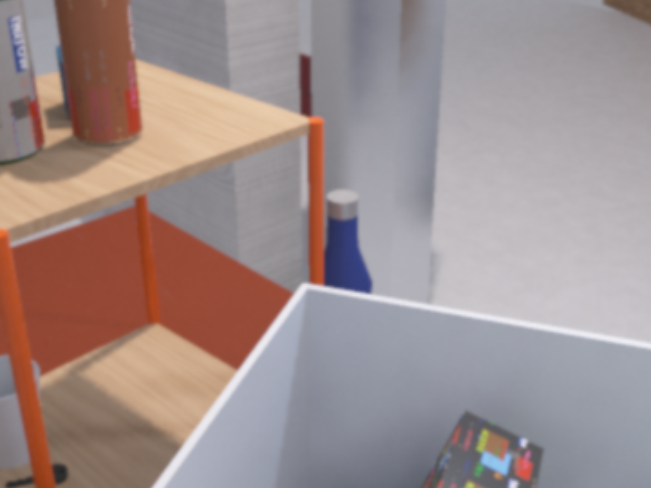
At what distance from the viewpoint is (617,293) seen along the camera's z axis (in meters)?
2.458

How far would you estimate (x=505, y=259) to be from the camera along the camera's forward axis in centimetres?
263.4

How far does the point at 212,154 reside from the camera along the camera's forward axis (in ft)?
2.273

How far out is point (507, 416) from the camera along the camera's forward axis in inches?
28.17

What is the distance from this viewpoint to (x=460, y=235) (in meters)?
2.767

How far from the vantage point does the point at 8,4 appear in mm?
630

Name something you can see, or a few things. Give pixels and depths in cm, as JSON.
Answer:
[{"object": "can", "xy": [96, 49], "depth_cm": 66.6}]

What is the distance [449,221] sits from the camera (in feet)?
9.370
